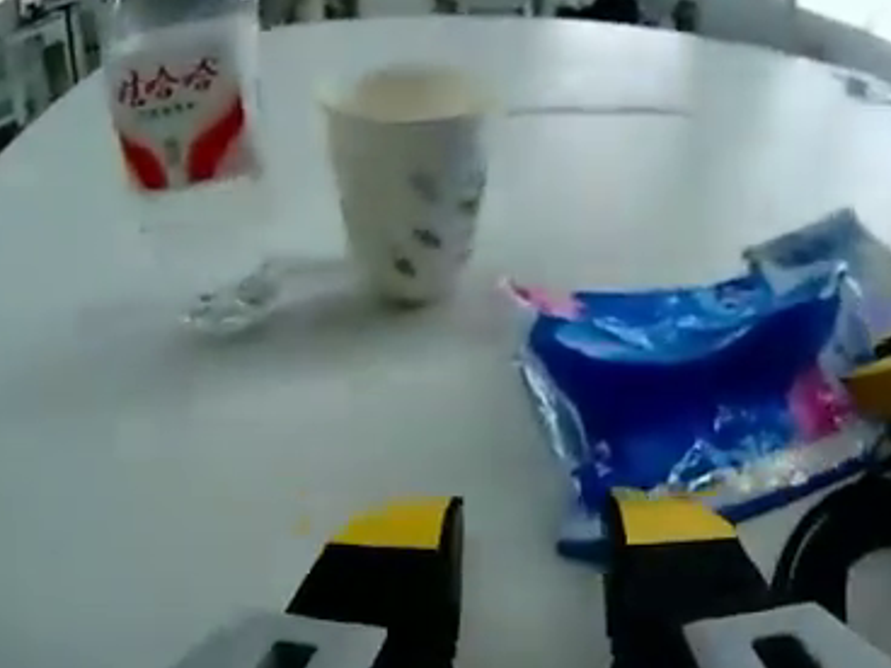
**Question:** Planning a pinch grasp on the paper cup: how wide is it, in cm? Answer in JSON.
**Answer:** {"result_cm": 5.2}

